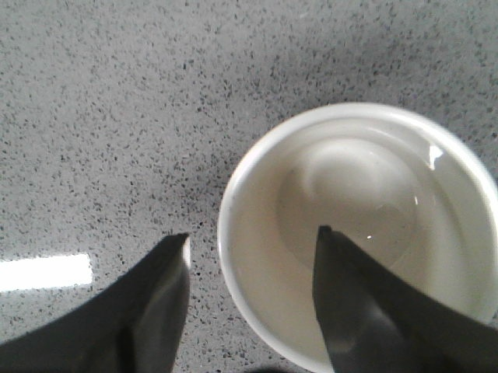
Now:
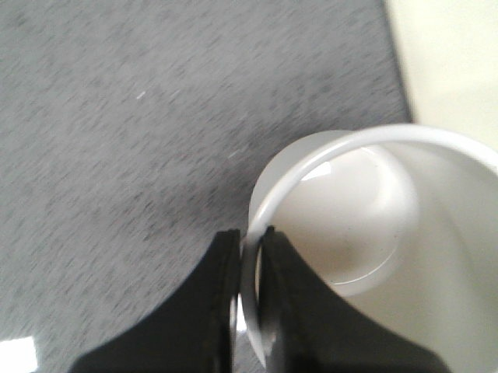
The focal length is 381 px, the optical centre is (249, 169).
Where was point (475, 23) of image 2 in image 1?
out of view
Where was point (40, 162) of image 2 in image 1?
[84, 18]
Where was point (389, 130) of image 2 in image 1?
moved
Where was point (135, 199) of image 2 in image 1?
[187, 64]
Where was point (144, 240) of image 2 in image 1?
[195, 111]
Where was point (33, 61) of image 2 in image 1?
out of view
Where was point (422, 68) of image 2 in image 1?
out of view
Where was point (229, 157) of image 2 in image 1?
[300, 16]
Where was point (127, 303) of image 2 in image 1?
[174, 178]
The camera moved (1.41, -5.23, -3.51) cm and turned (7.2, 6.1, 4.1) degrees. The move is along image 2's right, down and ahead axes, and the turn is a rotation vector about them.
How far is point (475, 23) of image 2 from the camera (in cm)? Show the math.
In image 1: out of view, so can't triangulate
Estimated depth: about 25.6 cm
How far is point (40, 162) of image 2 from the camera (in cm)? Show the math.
In image 1: (84, 18)
Lens distortion: small
Without the rotation = (84, 18) rotated by (-7.2, -6.1, -4.1) degrees = (32, 78)
Disparity in y = 78 - 162 = -84 px
Pixels from centre = 78 - 169 = -91 px
Depth = (focal length * move down - pixels from centre * move ahead) / disparity = (381 * (-5.23) - (-91) * (-3.51)) / (-84) = (-1992.63 - 319.41) / (-84) = -2312.04 / (-84) = 27.5 cm
